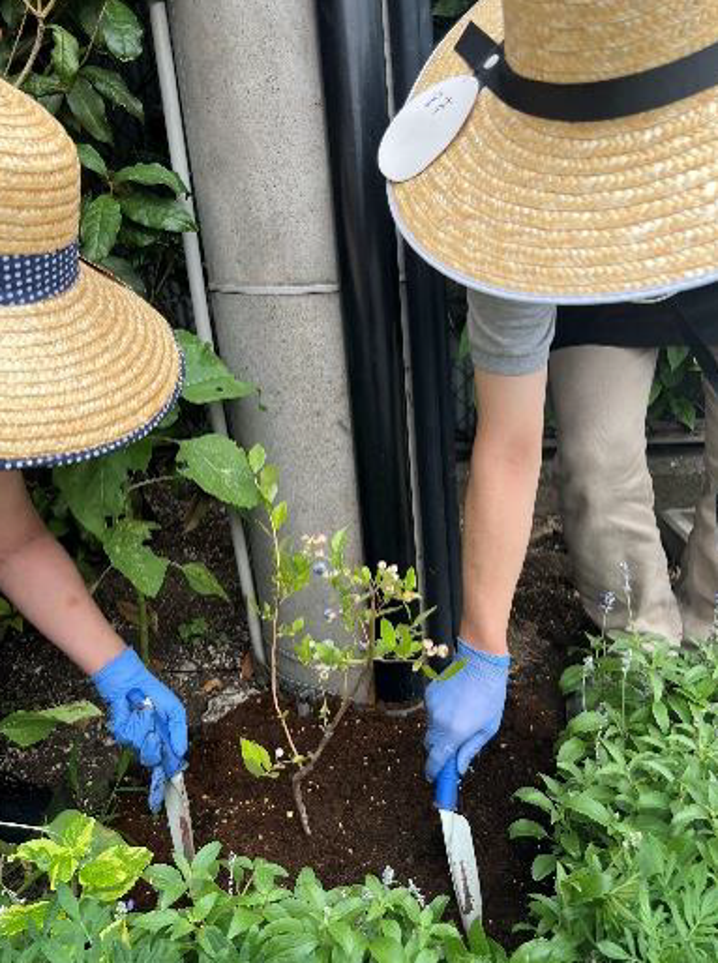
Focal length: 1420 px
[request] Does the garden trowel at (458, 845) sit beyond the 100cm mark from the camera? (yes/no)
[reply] yes
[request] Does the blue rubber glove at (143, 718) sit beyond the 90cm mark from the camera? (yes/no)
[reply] yes
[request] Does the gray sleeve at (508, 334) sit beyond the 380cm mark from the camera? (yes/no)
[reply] no
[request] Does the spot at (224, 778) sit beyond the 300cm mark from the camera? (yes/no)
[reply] no
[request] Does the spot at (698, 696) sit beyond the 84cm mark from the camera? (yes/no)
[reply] yes
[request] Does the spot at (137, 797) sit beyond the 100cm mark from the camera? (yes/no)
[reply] yes
